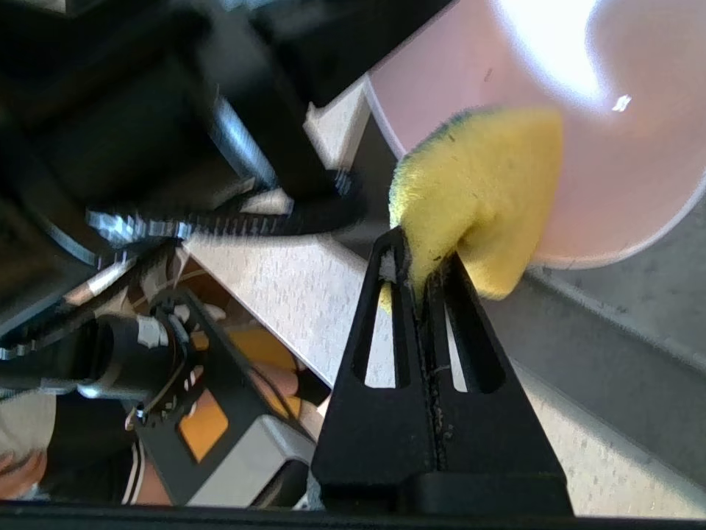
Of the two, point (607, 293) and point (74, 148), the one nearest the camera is point (74, 148).
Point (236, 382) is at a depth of 494 millimeters.
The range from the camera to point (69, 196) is 137 millimeters.
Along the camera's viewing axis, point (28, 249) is 144 millimeters out.
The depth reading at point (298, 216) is 132 millimeters.
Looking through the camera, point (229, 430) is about 479 millimeters away.
